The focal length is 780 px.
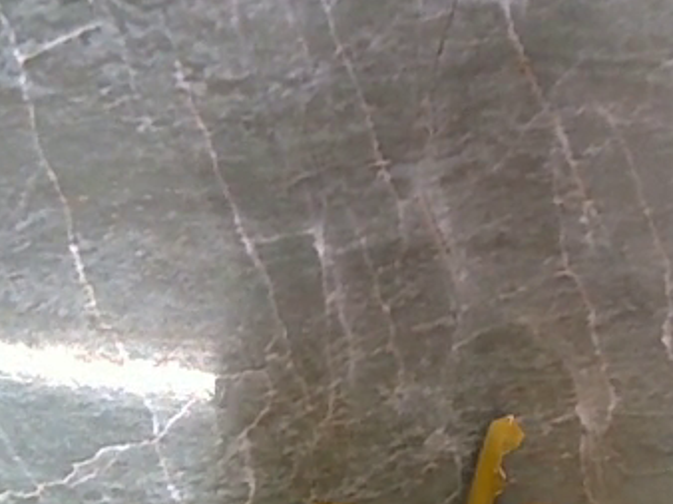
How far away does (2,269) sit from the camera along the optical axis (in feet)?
0.299

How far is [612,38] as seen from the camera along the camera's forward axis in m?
0.076

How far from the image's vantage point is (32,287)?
0.091 m

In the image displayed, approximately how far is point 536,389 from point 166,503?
4.6 cm

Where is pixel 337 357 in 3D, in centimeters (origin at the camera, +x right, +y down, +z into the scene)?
(0.0, 1.2, 8.8)

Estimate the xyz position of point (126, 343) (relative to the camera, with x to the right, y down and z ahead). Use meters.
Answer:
(-0.023, 0.010, 0.091)

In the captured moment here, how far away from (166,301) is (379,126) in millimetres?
31

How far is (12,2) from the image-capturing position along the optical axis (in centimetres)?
8.4

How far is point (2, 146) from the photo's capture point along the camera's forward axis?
8.8 centimetres

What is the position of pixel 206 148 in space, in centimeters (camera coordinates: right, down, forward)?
(-1.3, -1.1, 8.4)

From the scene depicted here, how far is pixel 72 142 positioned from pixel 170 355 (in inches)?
1.00

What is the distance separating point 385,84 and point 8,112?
0.040 meters

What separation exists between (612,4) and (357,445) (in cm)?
5.5

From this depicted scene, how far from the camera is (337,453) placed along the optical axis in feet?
0.298

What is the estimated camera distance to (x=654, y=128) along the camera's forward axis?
0.253ft

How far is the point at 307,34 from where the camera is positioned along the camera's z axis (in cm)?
8.0

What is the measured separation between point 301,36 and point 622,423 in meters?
0.055

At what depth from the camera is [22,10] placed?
3.30 inches
